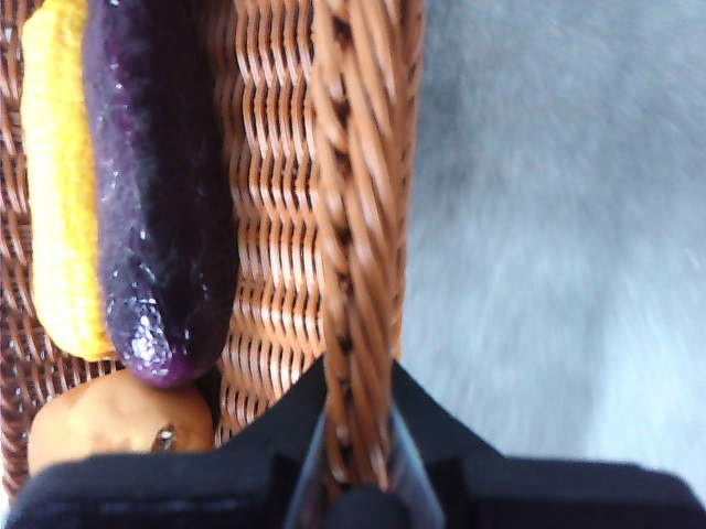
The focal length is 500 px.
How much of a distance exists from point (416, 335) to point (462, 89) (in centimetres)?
8.9

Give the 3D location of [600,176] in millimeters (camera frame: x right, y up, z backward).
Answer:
(71, 26, -150)

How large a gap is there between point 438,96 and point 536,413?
11.3cm

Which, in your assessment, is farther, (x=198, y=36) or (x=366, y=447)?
(x=198, y=36)

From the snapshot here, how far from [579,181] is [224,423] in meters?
0.148

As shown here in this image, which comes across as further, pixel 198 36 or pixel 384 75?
pixel 198 36

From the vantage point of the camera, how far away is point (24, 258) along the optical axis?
0.660 feet

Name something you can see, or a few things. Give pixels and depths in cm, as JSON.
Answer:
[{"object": "purple eggplant", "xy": [159, 197], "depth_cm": 14.5}]

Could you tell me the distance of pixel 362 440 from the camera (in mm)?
96

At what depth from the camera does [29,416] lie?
0.208 m

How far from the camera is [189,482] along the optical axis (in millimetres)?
54

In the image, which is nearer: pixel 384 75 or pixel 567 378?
pixel 384 75

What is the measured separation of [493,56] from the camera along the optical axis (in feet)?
0.522

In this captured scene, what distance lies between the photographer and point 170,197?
14.7 centimetres

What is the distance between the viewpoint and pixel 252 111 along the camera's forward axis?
0.519ft

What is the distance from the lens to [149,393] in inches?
6.86

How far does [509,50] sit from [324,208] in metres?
0.102

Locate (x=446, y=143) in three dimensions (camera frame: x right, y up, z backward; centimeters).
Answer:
(2.9, 4.1, -17.1)
